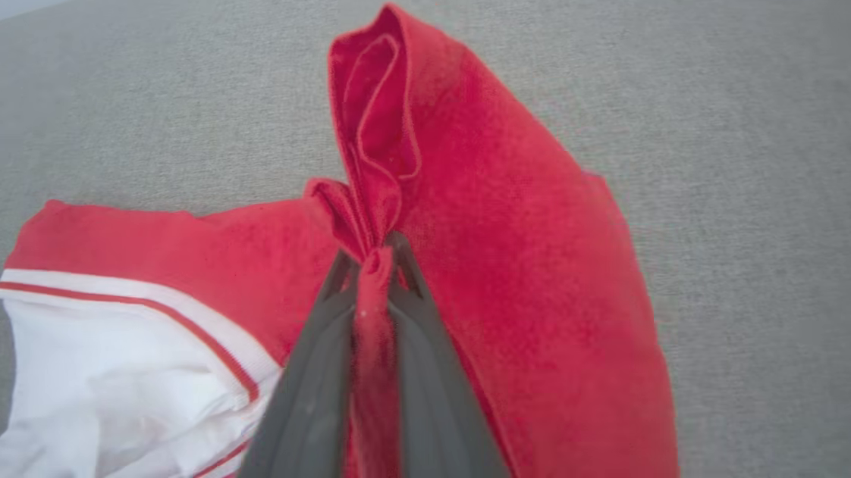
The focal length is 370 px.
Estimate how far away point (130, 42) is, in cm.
27.8
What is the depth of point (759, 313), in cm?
14.8
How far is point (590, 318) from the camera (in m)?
0.148
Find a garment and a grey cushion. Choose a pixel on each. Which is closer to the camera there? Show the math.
Garment: pixel (519, 206), depth ≈ 16.5 cm
Grey cushion: pixel (678, 41), depth ≈ 20.5 cm
Compare the depths: 16.5 < 20.5
Answer: garment
